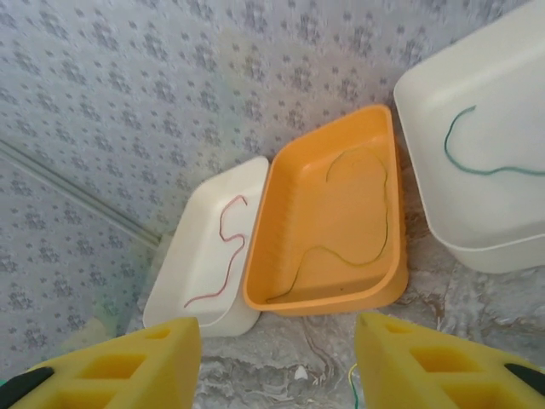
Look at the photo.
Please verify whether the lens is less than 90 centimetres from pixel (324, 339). yes
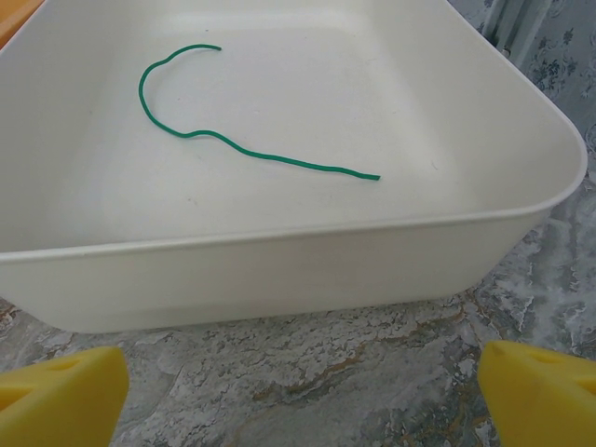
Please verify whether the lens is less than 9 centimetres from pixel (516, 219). no
